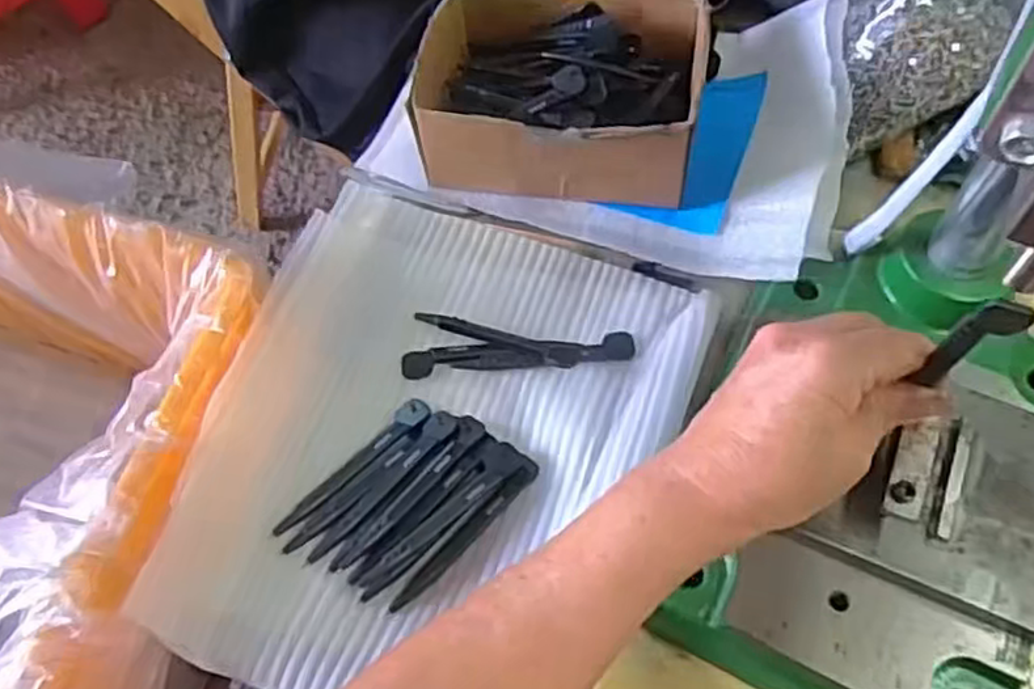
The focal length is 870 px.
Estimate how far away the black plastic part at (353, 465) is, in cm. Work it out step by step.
Opposite edges: (278, 537), (423, 401)
Physical size ≈ 10.3 cm
Size in the image = √((423 - 278)² + (537 - 401)²) = 199 px
Depth = focal length × physical size / size in the image = 870 × 10.3 / 199 = 45.0 cm
